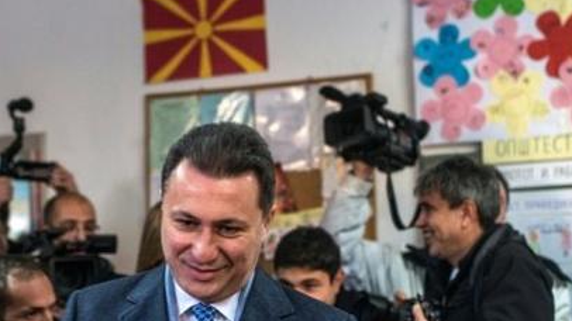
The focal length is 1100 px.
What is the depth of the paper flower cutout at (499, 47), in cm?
368.4
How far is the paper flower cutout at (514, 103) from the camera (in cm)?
364.8
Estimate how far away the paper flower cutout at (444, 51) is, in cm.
376.8
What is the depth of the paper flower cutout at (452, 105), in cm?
374.4
